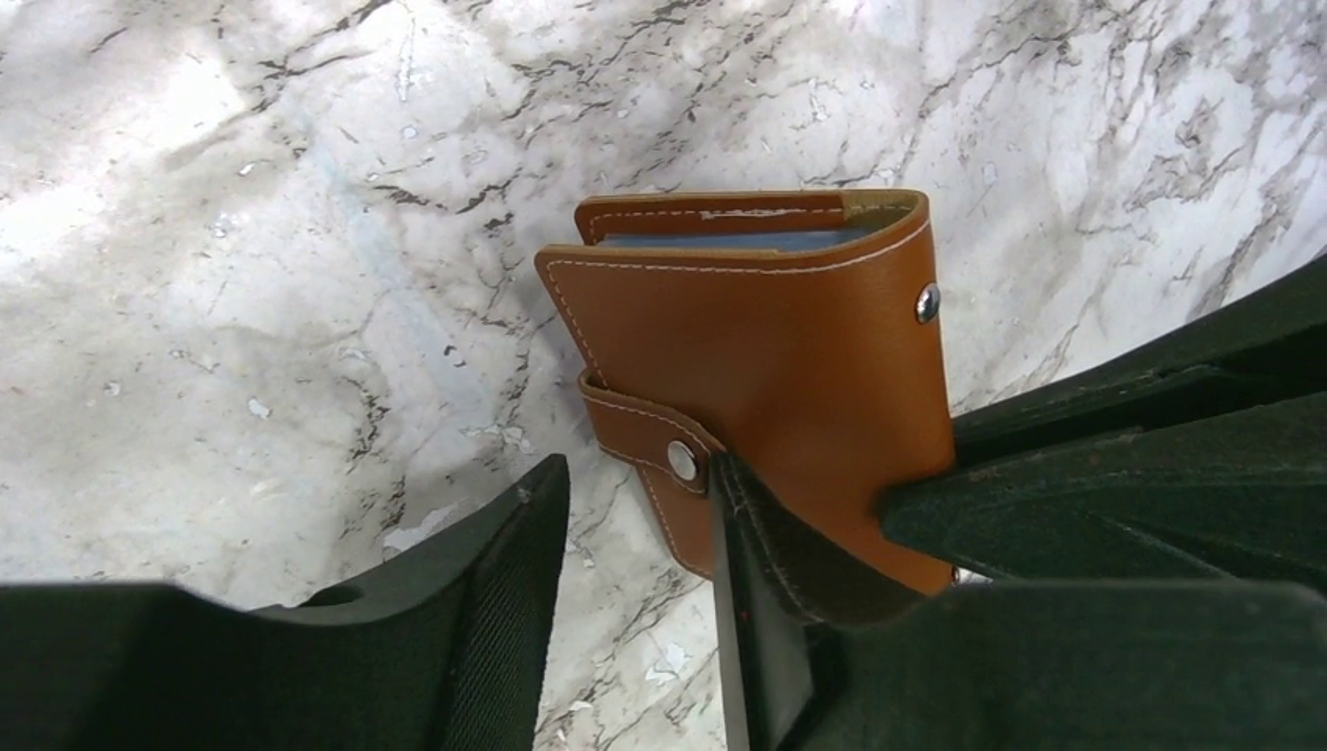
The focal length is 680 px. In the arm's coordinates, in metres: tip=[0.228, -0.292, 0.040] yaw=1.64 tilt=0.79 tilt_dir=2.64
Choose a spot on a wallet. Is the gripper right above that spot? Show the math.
Wallet: at (748, 301)
Spot straight below the gripper: (601, 444)
Gap right in the picture ≈ 0.005 m
Gap up in the picture ≈ 0.040 m
Picture right, in the arm's axes = (cos(yaw), sin(yaw)) = (cos(1.64), sin(1.64)) = (-0.069, 0.998)
Picture up, in the arm's axes = (-sin(yaw), cos(yaw)) = (-0.998, -0.069)
Move = gap right × picture right + gap up × picture up = 0.005 × (-0.069, 0.998) + 0.040 × (-0.998, -0.069) = (-0.040, 0.002) m
New position = tip + move = (0.228, -0.292) + (-0.040, 0.002) = (0.188, -0.290) m
Distance to move = √((-0.040)² + 0.002²) = 0.040 m
Lined up (within 0.02 m)? 0.040 ≥ 0.02, so no
